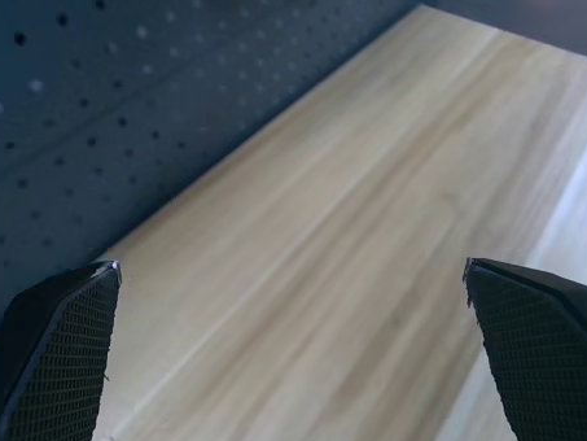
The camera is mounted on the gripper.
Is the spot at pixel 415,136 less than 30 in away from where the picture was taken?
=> Yes
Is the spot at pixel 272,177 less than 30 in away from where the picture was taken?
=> Yes
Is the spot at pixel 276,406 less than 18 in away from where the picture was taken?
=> Yes
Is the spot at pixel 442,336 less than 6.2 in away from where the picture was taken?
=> No
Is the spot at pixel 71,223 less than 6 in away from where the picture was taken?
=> No
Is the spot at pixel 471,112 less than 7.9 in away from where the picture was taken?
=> No
